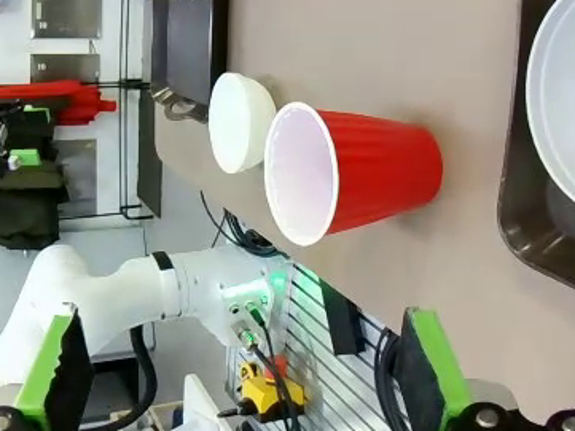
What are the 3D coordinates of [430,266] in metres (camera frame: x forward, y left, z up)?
(0.441, -0.112, -0.041)

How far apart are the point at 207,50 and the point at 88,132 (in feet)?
11.81

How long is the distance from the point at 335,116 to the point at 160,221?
380.6cm

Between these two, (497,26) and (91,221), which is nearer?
(497,26)

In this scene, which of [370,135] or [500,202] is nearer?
[500,202]

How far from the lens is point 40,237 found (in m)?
3.90

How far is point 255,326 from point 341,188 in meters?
0.64

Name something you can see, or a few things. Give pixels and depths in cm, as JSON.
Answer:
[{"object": "cream bowl", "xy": [242, 123], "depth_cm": 60.2}, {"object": "lone red cup", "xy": [348, 174], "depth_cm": 35.8}]

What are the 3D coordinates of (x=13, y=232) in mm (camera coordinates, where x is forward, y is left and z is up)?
(3765, 1924, -152)

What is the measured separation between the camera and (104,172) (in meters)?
4.20

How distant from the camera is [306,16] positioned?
558 millimetres

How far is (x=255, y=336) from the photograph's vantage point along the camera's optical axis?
3.125 ft

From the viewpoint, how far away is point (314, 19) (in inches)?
21.56

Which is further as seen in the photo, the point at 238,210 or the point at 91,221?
the point at 91,221

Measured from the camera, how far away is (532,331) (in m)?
0.36

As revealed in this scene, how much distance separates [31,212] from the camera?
3.79 metres

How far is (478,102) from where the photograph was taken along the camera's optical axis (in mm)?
380

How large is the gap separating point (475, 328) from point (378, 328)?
354 mm
